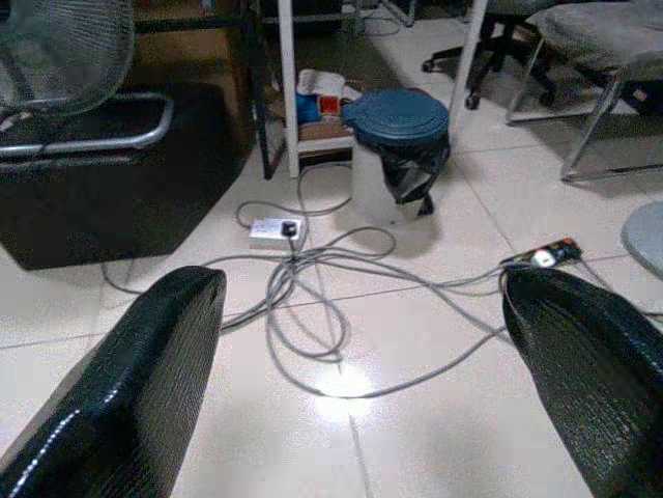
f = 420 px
Relative to the camera, is the spot at pixel (314, 375) farther off than the spot at pixel (364, 260)? Yes or no?
Answer: no
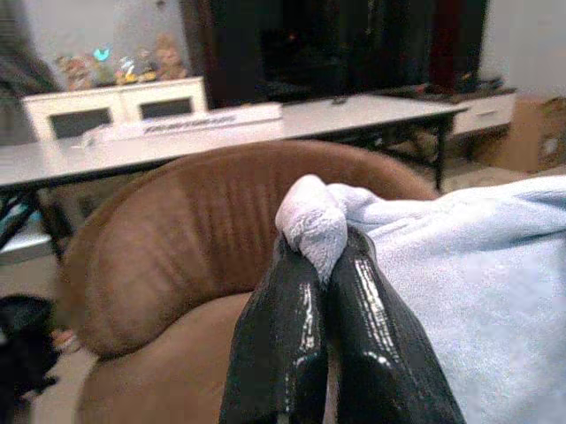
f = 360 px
Relative to the camera, is the spot at pixel (171, 171) farther off than the spot at pixel (523, 331)? Yes or no?
Answer: yes
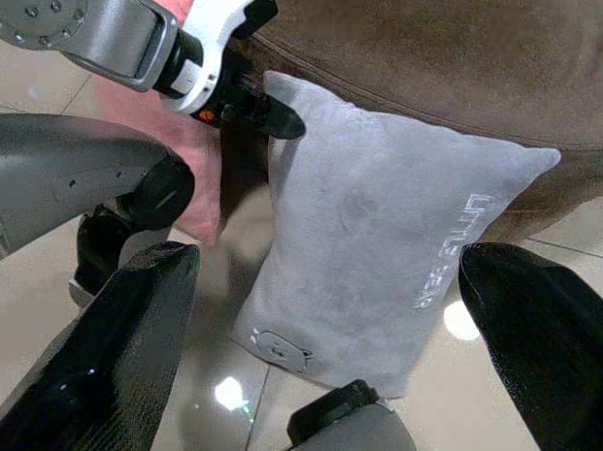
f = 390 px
Relative to the camera, is the spot at pixel (276, 336) farther off than the spot at pixel (61, 191)? Yes or no?
Answer: yes
